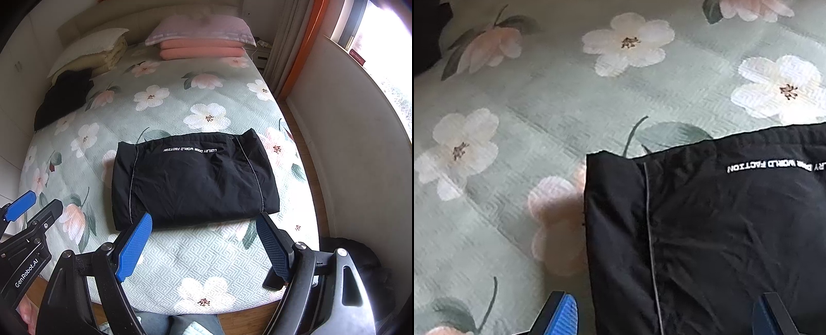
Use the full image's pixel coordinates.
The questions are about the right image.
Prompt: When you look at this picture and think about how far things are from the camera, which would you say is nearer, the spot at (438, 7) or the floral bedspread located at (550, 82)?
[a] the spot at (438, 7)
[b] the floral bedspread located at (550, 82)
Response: [b]

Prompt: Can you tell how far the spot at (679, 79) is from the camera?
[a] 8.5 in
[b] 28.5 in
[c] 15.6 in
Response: [b]

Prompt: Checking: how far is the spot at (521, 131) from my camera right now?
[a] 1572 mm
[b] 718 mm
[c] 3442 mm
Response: [b]

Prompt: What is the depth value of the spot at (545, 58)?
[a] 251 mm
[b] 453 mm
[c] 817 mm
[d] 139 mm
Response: [c]

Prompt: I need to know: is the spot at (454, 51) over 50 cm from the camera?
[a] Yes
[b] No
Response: [a]

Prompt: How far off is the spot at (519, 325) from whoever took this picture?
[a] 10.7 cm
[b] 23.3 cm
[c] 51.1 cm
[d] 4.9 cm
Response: [c]

